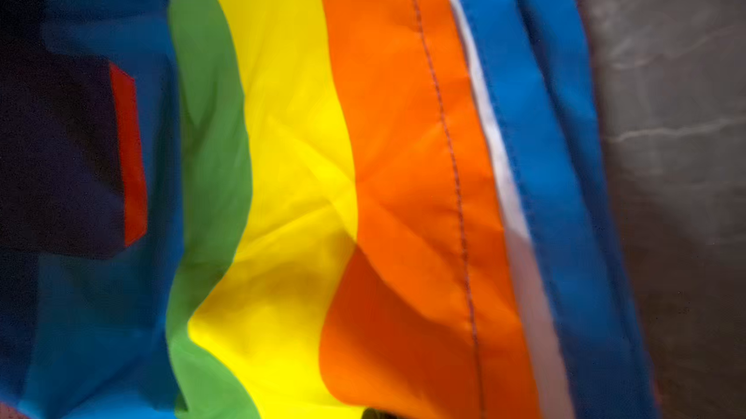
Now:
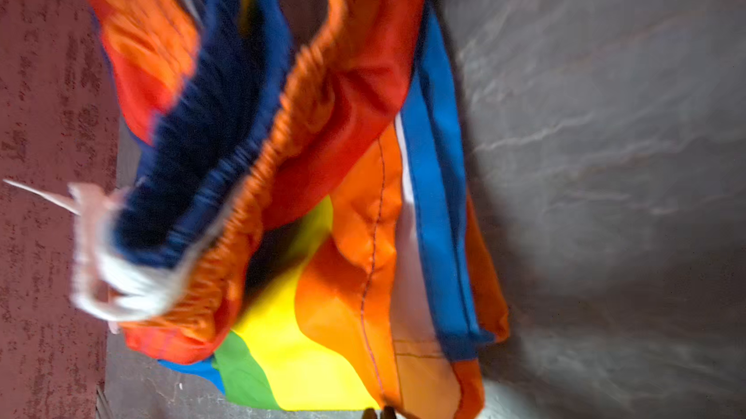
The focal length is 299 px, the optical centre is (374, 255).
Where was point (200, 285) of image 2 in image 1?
moved
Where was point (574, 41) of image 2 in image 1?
out of view
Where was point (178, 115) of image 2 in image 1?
moved
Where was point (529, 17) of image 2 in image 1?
out of view
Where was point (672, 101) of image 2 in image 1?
out of view
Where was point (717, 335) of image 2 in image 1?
out of view
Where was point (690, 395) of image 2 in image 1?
out of view
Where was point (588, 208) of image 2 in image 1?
out of view
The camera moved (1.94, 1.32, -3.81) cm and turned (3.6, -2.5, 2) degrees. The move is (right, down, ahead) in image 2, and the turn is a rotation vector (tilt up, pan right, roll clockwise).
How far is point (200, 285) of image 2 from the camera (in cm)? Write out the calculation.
Match in image 1: it moved, so can't triangulate
Depth ≈ 8.9 cm
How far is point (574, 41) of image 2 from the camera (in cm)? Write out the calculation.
Match in image 1: out of view, so can't triangulate
Depth ≈ 9.6 cm
